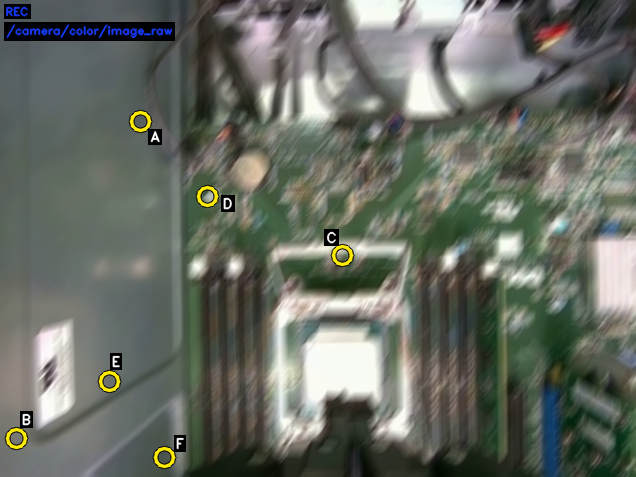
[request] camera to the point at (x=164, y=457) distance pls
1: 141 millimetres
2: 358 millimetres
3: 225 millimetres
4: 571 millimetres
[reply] 3
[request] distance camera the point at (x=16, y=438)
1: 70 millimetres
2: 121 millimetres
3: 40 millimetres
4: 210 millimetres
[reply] 2
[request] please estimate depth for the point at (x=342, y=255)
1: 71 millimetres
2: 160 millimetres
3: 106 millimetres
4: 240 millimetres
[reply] 4
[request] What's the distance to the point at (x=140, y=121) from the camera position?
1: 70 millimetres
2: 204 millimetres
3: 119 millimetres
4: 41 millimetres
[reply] 2
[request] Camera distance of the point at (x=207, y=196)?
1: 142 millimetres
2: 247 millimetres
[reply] 2
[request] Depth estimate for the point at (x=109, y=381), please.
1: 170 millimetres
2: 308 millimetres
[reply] 1
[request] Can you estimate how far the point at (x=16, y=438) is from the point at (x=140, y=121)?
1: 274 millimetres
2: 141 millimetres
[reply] 2
